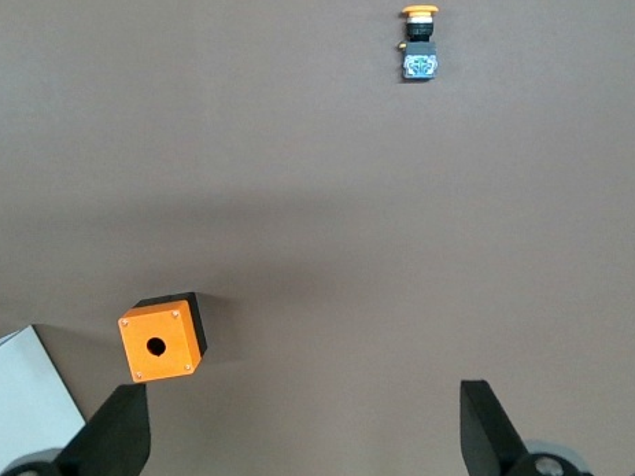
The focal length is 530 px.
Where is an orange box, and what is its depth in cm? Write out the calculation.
Pixel: (163, 334)
Edges: (123, 346), (202, 329)
Apparent size = sqrt((202 - 123)^2 + (346 - 329)^2) = 81 px
Actual size: about 8.9 cm
Distance from the camera = focal length * actual size / apparent size = 530 * 8.9 / 81 = 58.2 cm
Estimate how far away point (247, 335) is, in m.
0.659
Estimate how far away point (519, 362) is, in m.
0.659
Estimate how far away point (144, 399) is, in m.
0.169
